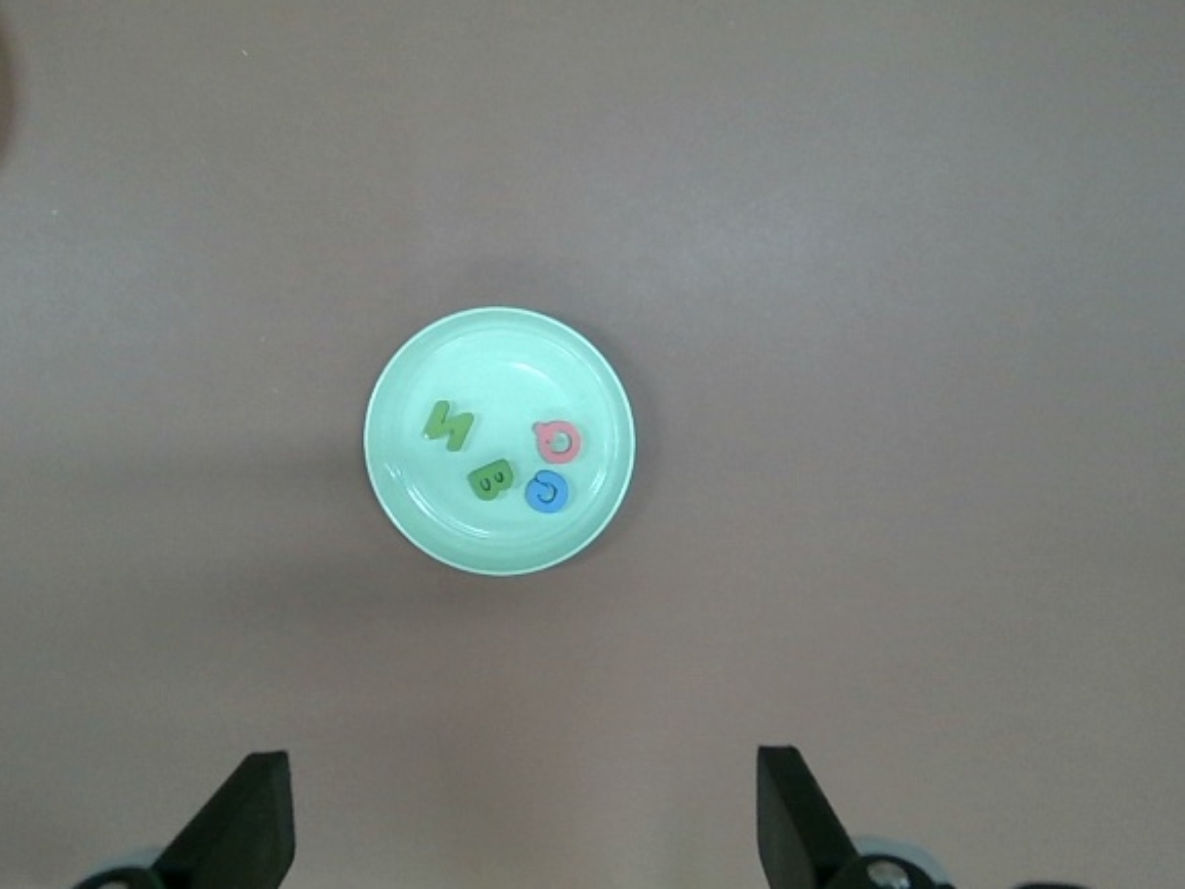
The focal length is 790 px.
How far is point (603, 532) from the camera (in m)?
0.615
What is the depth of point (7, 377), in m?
0.602
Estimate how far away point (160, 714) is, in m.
0.649
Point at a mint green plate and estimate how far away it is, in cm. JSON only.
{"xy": [501, 430], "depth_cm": 59.9}
